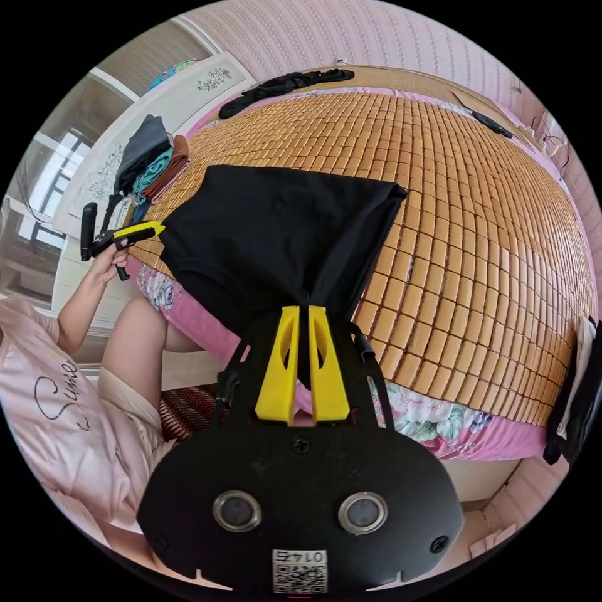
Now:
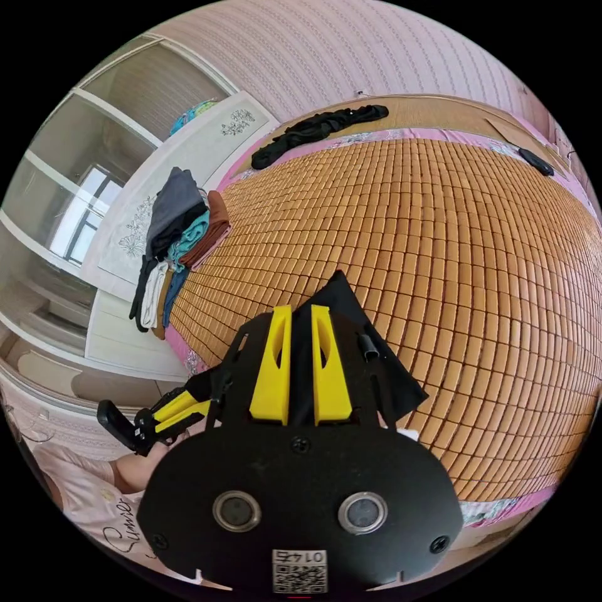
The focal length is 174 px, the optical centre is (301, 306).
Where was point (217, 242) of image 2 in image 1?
[176, 176]
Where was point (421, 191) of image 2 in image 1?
[345, 121]
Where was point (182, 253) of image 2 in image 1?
[145, 185]
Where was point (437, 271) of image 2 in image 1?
[338, 163]
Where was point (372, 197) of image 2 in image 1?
[303, 127]
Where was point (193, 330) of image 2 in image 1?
[146, 247]
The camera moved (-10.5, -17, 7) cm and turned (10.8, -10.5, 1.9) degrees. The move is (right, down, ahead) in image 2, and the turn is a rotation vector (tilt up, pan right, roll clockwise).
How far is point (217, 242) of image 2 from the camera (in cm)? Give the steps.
Match in image 1: (176, 176)
Lens distortion: too large to triangulate
Depth ≈ 60.4 cm
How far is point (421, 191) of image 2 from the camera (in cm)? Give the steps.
Match in image 1: (345, 121)
Lens distortion: too large to triangulate
Depth ≈ 28.2 cm
